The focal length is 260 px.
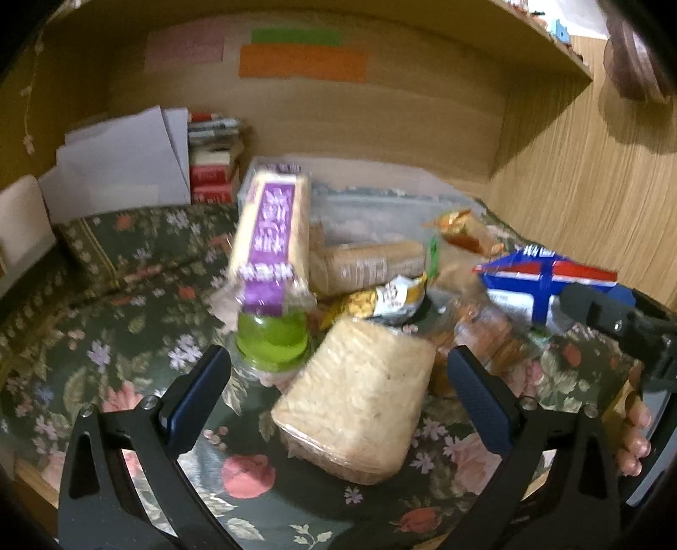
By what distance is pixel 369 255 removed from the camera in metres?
0.194

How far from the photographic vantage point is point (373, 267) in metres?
0.192

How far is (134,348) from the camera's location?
12.5cm

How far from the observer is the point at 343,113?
1.228 feet

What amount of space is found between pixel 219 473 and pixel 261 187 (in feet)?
0.570

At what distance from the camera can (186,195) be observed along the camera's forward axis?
0.292 metres

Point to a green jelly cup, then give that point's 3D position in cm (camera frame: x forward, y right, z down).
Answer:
(271, 339), at (14.3, -3.9, 3.8)

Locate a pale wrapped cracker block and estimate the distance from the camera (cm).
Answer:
[360,402], 9.7 cm

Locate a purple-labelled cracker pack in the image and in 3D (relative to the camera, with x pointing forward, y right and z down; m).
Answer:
[271,229], at (0.147, -0.039, -0.026)

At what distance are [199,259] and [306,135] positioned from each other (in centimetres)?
27.5

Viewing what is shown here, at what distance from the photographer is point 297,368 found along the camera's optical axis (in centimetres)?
14.7

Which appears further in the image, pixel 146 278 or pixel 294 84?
pixel 294 84

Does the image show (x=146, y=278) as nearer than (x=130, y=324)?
No

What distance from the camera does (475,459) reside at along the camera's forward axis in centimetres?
10.3

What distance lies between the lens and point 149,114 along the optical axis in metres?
0.203

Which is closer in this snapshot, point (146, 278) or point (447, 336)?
point (447, 336)

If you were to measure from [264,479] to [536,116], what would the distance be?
605 millimetres

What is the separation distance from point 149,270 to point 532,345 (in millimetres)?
324

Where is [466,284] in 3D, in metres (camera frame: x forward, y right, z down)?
(0.161, 0.085, 0.007)

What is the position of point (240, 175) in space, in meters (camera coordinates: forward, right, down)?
(0.402, -0.168, -0.168)
